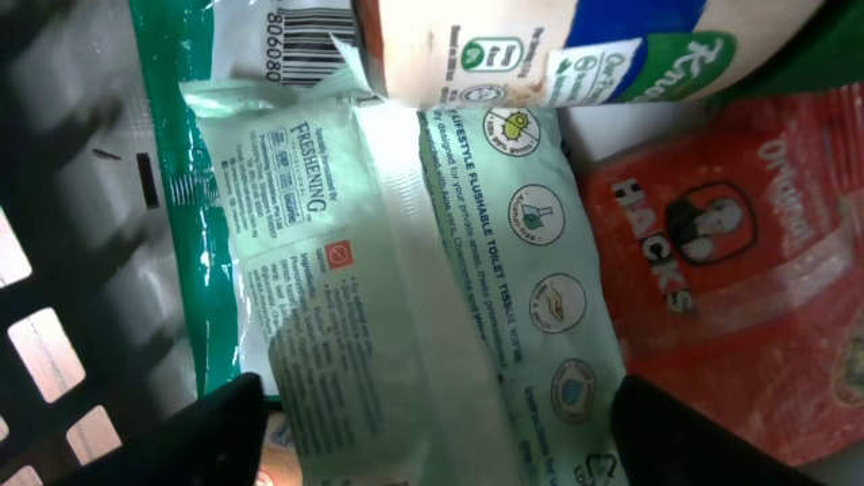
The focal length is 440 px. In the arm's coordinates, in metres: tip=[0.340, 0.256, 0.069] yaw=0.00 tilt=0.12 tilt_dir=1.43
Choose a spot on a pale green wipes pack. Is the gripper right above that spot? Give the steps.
Pale green wipes pack: at (517, 238)
Where the gripper would land: (430, 398)
Offset right in the picture ≈ 0.017 m
Offset up in the picture ≈ 0.036 m
Picture right, in the arm's axes = (cos(yaw), sin(yaw)) = (cos(0.00), sin(0.00)) = (1.000, 0.000)
Picture up, in the arm's axes = (-sin(yaw), cos(yaw)) = (0.000, 1.000)
Move = offset right · picture right + offset up · picture up = 0.017 · (1.000, 0.000) + 0.036 · (0.000, 1.000) = (0.017, 0.036) m
Target = tip + move = (0.340, 0.256) + (0.017, 0.036) = (0.357, 0.292) m
Distance to move = √(0.017² + 0.036²) = 0.040 m
Lined up (within 0.02 m)? 0.040 ≥ 0.02, so no
